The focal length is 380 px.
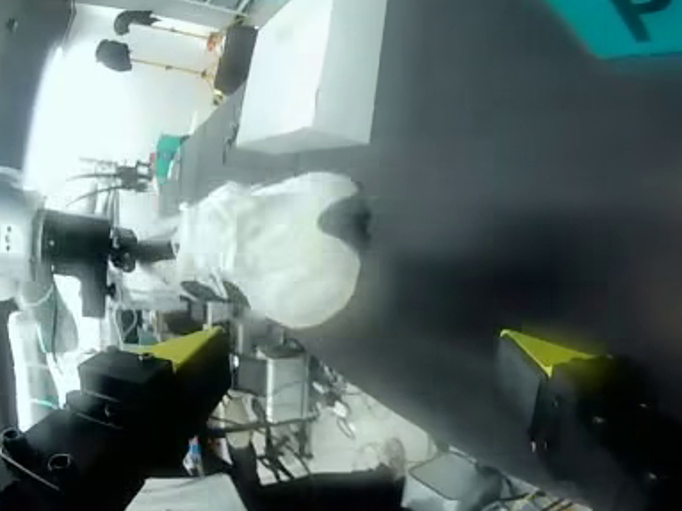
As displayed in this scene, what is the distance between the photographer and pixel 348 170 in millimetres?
588

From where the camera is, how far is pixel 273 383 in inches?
80.42

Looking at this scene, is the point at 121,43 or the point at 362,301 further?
the point at 121,43

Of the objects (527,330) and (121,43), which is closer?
(527,330)

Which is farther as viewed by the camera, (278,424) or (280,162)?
(278,424)

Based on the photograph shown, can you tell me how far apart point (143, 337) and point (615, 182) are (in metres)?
4.07

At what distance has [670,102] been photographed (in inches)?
7.54

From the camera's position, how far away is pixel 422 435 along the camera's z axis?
1464 mm

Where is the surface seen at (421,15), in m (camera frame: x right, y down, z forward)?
(0.109, -0.333, 0.438)

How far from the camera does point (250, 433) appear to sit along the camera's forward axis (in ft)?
7.32

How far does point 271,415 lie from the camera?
206.4 centimetres

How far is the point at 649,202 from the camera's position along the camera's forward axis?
8.65 inches

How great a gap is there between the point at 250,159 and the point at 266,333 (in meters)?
1.78

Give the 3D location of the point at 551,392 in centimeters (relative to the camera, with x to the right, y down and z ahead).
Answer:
(4.9, 3.5, 7.6)

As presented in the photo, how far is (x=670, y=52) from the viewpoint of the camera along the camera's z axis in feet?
0.59

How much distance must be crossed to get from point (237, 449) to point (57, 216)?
92.87 inches

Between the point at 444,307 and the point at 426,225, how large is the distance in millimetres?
100

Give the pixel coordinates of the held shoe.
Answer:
(275,251)
